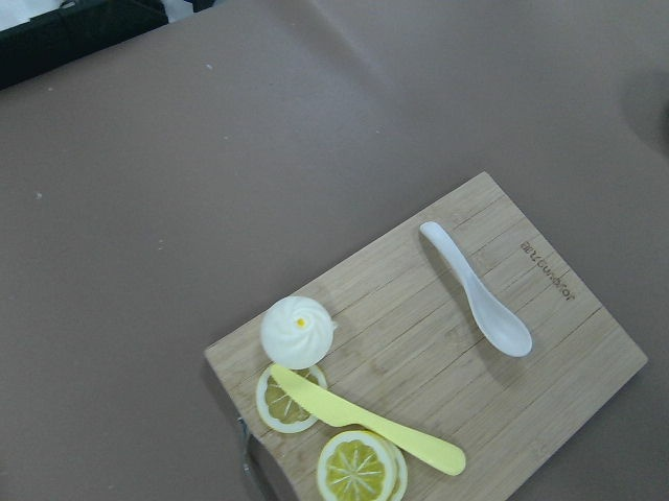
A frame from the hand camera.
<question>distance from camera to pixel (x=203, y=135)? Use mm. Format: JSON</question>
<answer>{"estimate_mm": 496}</answer>
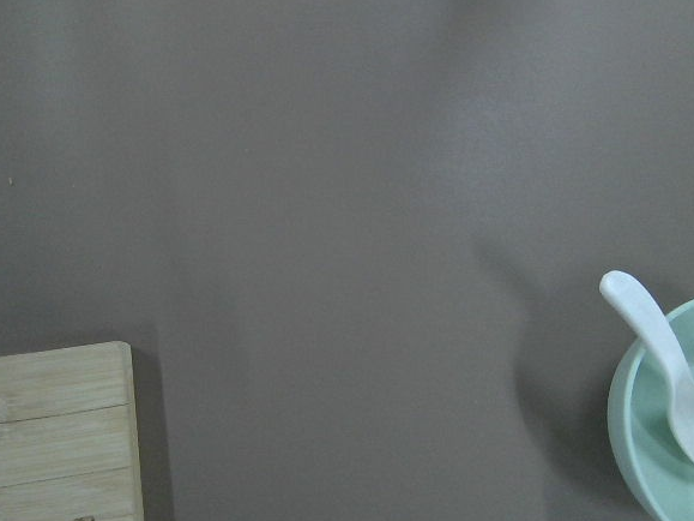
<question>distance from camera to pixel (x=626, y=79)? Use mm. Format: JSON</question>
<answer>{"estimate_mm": 371}</answer>
